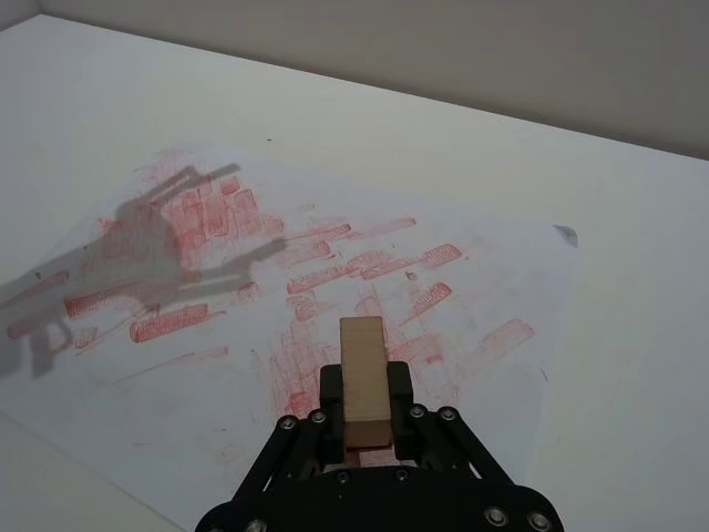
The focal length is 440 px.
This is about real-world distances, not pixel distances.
how far away is the point at (466, 474) from the point at (278, 470)
No need to be exact.
0.05 metres
How far does the camera sit from the point at (582, 487)? No need to be exact.
0.16 metres
Is the paper near (471, 238) less than 0.12 metres from the camera? Write 1 for yes and 0 for no. Answer "not visible" if you can't see it.
0
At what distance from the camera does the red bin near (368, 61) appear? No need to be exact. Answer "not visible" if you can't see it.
not visible
